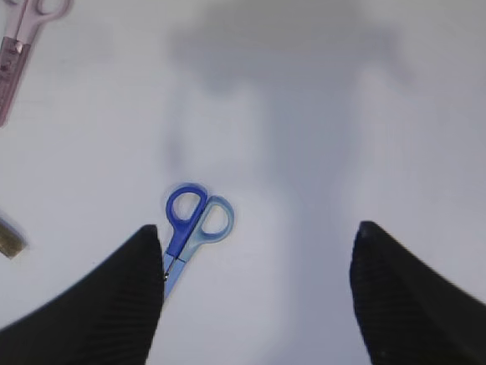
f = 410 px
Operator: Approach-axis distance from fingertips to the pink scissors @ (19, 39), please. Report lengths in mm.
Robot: 217 millimeters
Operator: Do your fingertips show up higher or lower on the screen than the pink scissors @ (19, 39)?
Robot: Lower
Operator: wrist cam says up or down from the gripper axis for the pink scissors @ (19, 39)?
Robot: Up
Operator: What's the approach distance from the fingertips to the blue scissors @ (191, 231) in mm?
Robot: 162 millimeters
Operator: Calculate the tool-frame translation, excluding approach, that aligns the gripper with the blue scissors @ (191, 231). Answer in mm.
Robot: Left: 47 millimeters, down: 116 millimeters
